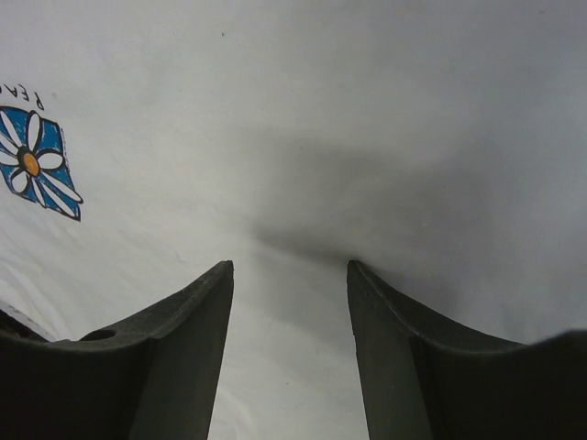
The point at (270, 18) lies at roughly 0.12 m from the camera.
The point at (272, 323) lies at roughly 0.19 m from the camera.
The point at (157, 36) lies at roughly 0.14 m from the camera.
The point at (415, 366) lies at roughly 0.07 m from the camera.
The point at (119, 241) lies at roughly 0.22 m from the camera.
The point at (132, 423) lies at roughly 0.06 m from the camera.
